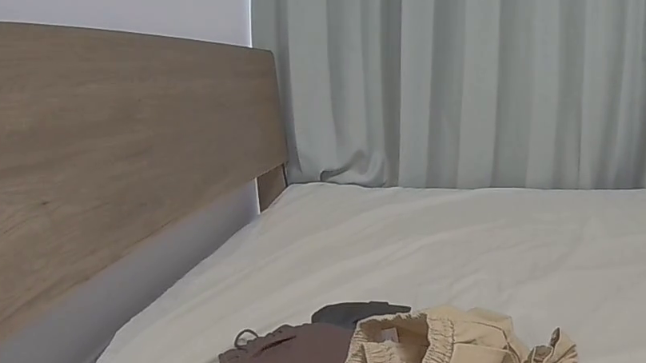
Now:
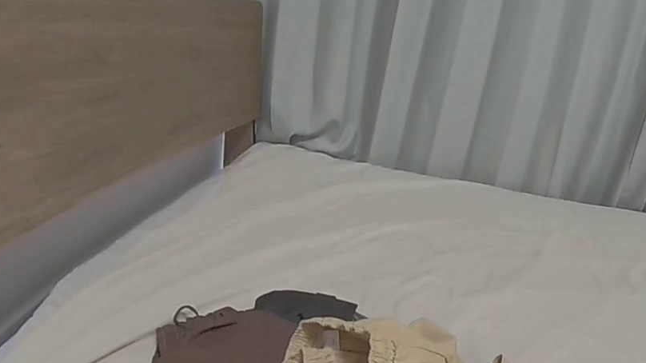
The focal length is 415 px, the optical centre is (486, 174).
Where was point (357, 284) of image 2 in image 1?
[408, 290]
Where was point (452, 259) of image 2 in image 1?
[496, 256]
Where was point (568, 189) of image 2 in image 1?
[597, 178]
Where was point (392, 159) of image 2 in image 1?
[422, 179]
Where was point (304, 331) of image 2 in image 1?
[362, 330]
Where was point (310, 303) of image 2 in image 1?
[365, 310]
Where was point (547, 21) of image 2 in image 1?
[546, 18]
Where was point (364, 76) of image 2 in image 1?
[381, 103]
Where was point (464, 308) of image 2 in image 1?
[515, 297]
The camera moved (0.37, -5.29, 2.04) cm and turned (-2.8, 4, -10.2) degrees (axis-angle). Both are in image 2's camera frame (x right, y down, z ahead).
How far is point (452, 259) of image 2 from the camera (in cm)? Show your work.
Match in image 1: (496, 256)
Lens distortion: small
Corrected for the turn = (496, 256) rotated by (2.8, -4, 10.2) degrees = (454, 233)
Shift in y = 233 - 259 = -26 px
Pixels from centre = 233 - 174 = 59 px
Depth = (focal length · move down - pixels from centre · move ahead) / shift = (415 · (-5.29) - 59 · 2.04) / (-26) = (-2195.35 - 120.36) / (-26) = -2315.71 / (-26) = 89.1 cm
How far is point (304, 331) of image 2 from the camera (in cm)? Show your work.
Match in image 1: (362, 330)
Lens distortion: too large to triangulate
Estimated depth ≈ 47.1 cm
